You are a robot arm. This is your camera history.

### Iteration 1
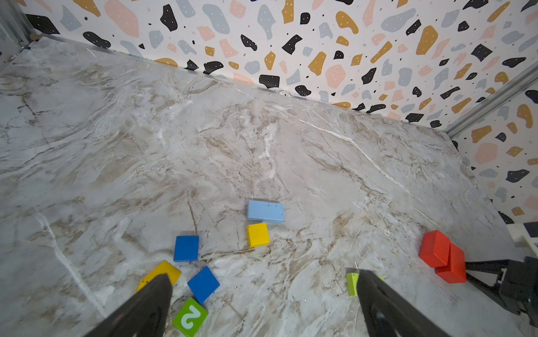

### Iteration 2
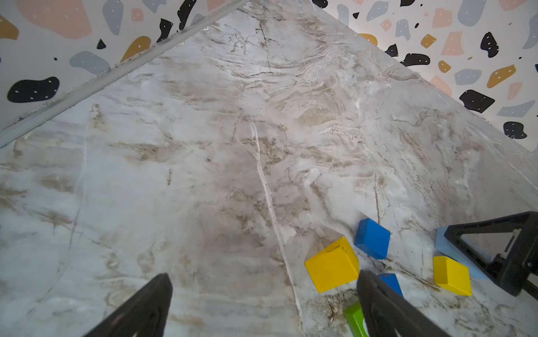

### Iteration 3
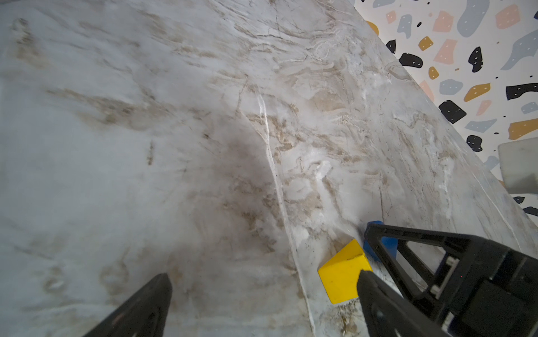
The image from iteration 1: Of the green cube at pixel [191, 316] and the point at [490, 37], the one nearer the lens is the green cube at pixel [191, 316].
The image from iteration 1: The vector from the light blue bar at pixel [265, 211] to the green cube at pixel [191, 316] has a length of 162 mm.
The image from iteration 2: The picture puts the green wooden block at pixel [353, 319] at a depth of 172 mm.
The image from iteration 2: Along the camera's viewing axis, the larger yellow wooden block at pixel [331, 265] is 181 mm out.
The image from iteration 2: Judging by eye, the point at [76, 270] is 151 mm from the camera.
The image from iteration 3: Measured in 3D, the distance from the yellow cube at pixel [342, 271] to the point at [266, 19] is 278 mm.
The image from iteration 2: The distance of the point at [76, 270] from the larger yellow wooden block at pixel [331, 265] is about 216 mm.
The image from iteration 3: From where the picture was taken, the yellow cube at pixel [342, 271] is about 160 mm away.
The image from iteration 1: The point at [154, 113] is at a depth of 369 mm.
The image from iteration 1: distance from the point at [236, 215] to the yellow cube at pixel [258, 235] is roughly 49 mm
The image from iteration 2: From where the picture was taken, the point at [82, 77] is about 259 mm away.
